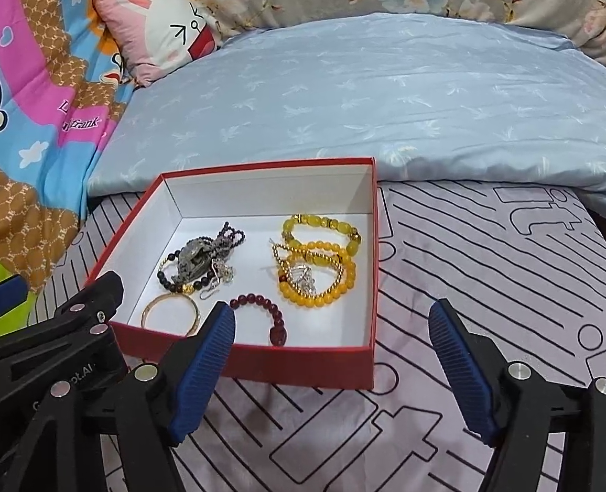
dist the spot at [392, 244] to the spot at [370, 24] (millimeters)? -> The actual distance between the spot at [392, 244] and the spot at [370, 24] is close to 830 mm.
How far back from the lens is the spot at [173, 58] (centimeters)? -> The distance between the lens and the spot at [173, 58] is 76.6 cm.
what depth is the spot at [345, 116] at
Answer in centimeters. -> The spot at [345, 116] has a depth from the camera of 40.7 cm.
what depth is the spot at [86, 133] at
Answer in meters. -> The distance between the lens and the spot at [86, 133] is 0.476 m.
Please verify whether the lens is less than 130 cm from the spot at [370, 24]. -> yes
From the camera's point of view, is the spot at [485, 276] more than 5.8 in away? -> yes
